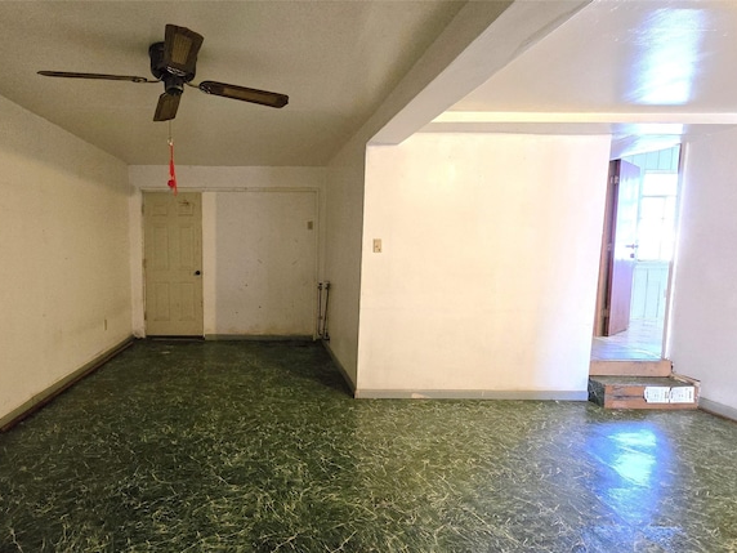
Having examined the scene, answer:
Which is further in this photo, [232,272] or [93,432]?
[232,272]

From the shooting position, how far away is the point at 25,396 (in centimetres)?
287

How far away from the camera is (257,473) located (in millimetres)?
2281

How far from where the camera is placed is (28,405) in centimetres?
290

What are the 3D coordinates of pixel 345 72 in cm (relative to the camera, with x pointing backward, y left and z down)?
(-225, 13, -119)

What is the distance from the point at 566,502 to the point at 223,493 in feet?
6.20

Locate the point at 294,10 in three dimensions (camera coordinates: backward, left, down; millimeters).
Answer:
(-1641, 318, -1135)

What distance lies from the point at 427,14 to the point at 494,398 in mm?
3103

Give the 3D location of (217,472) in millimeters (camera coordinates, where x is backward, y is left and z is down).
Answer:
(-2277, 908, 1171)

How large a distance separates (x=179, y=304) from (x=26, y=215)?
250cm

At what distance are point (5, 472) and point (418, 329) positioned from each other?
9.76ft

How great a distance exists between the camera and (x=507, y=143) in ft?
11.2

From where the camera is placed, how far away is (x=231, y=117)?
3.07 m

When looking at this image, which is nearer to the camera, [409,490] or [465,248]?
[409,490]

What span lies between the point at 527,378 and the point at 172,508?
3.01 m

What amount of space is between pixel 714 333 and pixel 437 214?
262cm

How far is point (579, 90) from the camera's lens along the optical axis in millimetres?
2571

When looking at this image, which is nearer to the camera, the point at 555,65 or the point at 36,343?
the point at 555,65

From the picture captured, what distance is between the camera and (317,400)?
3.42m

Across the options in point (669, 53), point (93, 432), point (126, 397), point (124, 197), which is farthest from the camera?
point (124, 197)

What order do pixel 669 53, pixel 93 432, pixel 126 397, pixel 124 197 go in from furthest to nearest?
pixel 124 197
pixel 126 397
pixel 93 432
pixel 669 53

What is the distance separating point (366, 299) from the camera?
11.3 feet

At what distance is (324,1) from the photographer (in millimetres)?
1575
